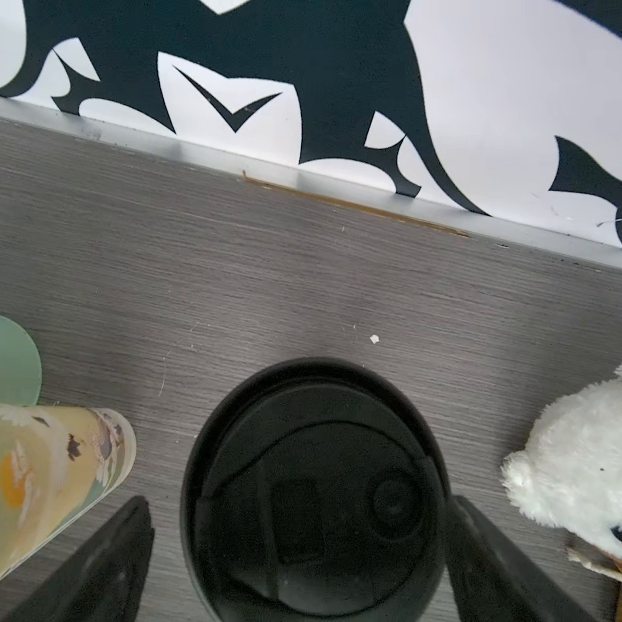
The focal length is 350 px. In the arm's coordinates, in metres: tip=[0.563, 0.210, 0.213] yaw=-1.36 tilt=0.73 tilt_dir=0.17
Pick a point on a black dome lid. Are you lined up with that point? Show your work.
Black dome lid: at (313, 491)
Where the gripper would land, going straight down: (305, 512)
Error right in the picture ≈ 0.002 m
Error up in the picture ≈ 0.005 m
Picture right, in the arm's axes = (cos(yaw), sin(yaw)) = (cos(-1.36), sin(-1.36)) = (0.209, -0.978)
Picture up, in the arm's axes = (-sin(yaw), cos(yaw)) = (0.978, 0.209)
Move = error right × picture right + error up × picture up = 0.002 × (0.209, -0.978) + 0.005 × (0.978, 0.209) = (0.005, -0.001) m
Target = tip + move = (0.563, 0.210) + (0.005, -0.001) = (0.568, 0.209) m
Distance to move = √(0.005² + (-0.001)²) = 0.005 m
Lined up (within 0.02 m)? 0.005 < 0.02, so yes
